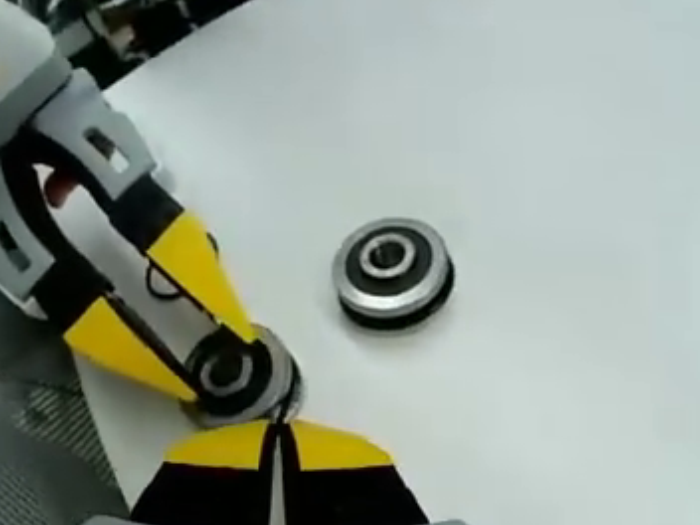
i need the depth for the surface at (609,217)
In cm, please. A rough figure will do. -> 15cm
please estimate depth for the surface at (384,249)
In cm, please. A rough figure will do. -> 15cm
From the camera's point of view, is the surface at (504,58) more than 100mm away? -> yes
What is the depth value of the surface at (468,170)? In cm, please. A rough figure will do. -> 19cm
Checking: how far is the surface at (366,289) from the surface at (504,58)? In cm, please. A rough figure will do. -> 21cm
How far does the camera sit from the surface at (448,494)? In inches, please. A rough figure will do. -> 4in
